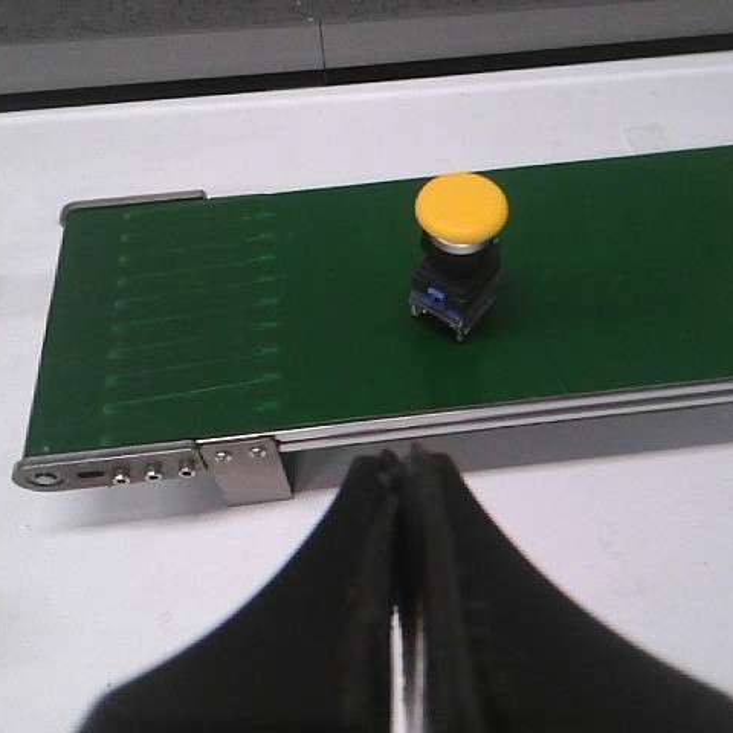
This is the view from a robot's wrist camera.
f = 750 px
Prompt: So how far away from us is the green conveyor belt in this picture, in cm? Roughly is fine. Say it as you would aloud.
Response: thirty-seven centimetres

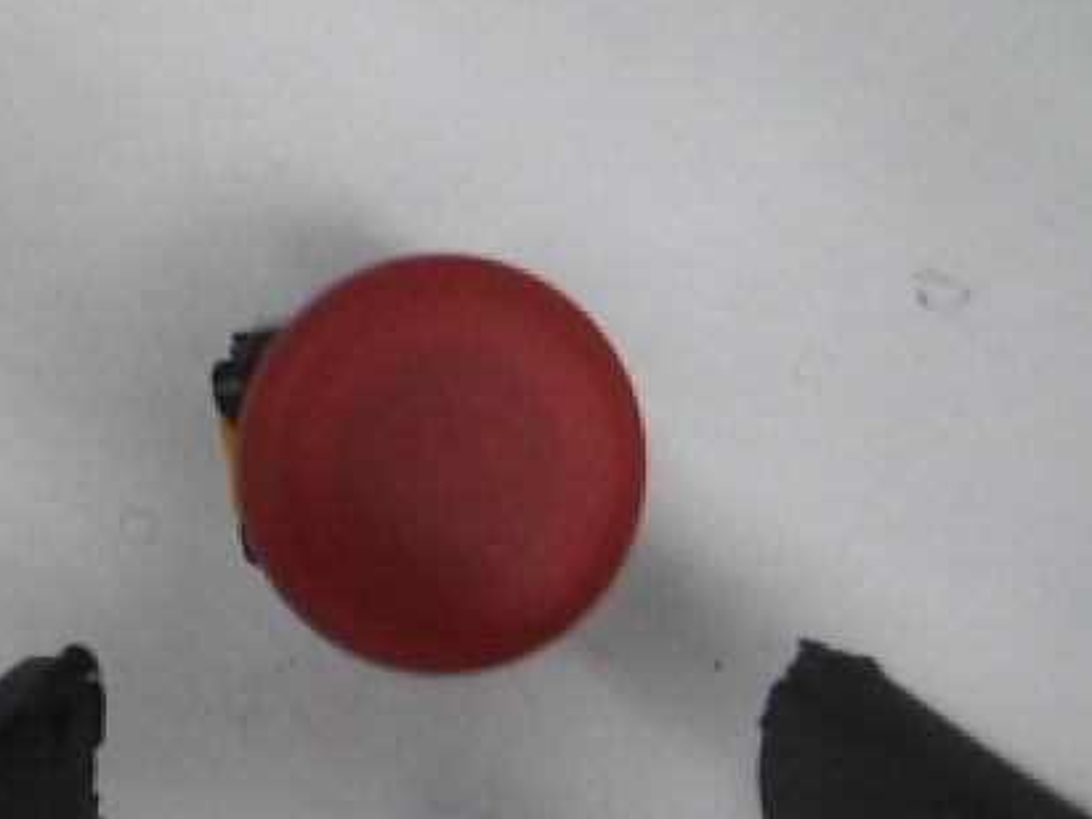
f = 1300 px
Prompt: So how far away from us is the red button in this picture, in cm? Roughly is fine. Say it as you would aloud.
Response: twelve centimetres

